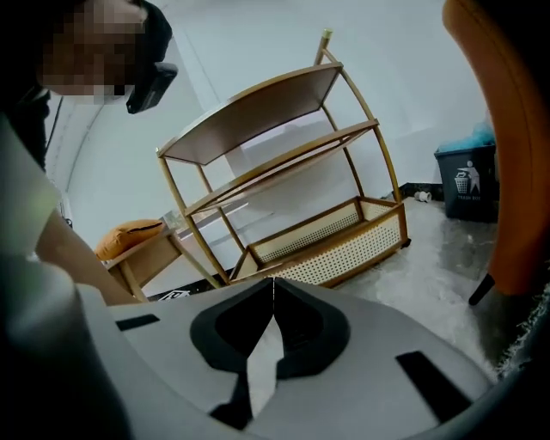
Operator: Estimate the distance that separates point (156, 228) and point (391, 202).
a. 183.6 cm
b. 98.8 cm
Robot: b.
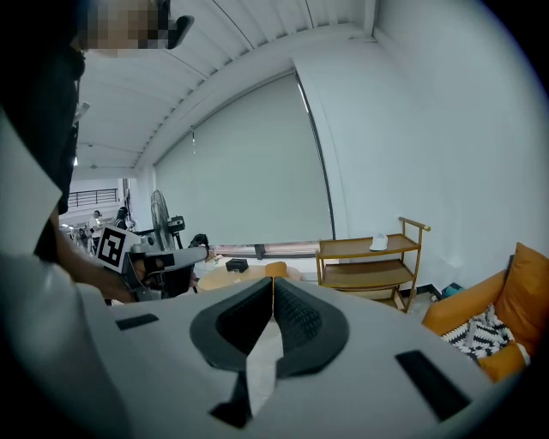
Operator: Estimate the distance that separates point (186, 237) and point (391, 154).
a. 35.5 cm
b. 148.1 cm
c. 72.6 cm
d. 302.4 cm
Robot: d.
